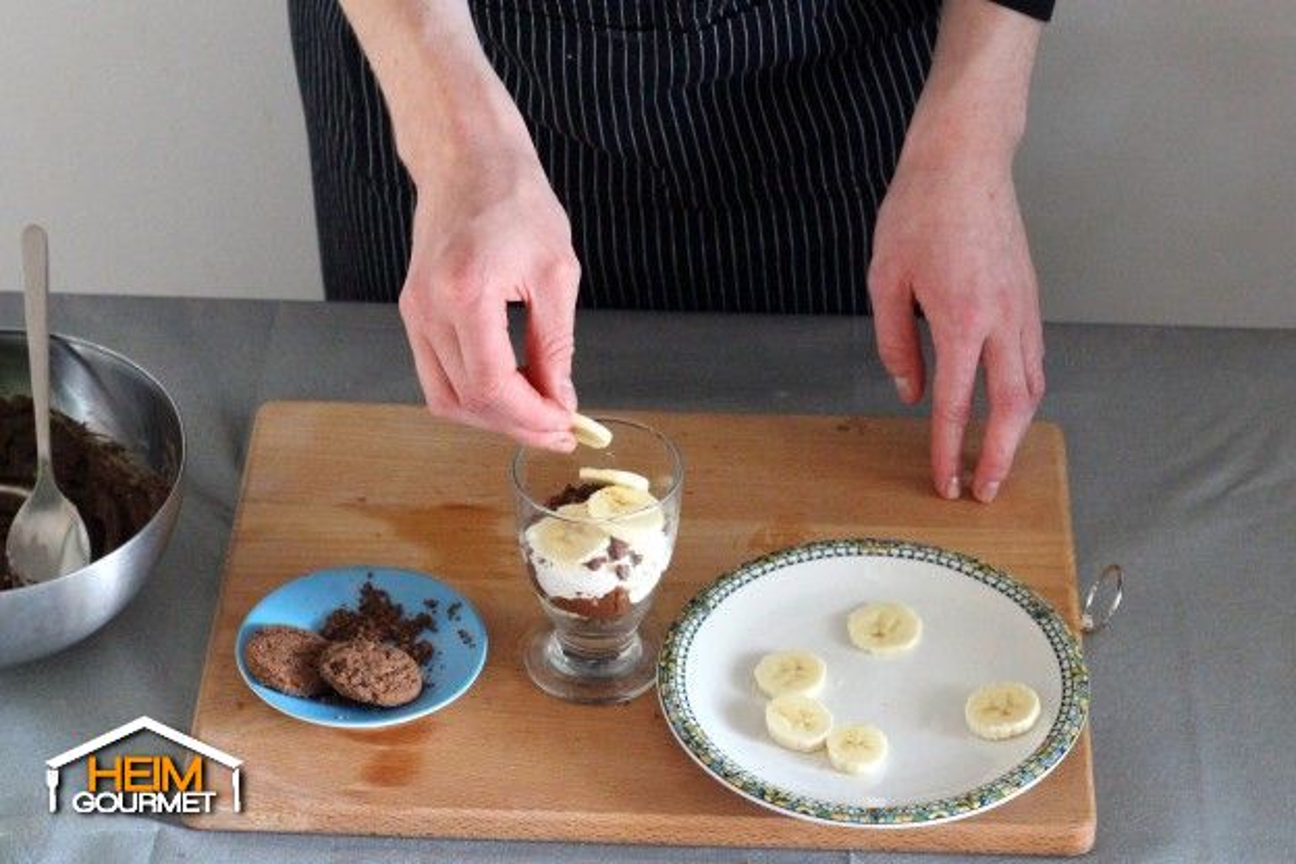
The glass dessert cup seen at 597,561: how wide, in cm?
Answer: about 6.9 cm
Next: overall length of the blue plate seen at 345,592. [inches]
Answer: about 4.8 in
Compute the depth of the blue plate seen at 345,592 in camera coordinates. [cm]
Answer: about 151.1 cm
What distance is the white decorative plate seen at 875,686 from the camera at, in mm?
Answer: about 1460 mm
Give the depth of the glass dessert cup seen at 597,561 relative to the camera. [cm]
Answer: about 142.8 cm
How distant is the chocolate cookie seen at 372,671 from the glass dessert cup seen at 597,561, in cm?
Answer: about 12.0 cm
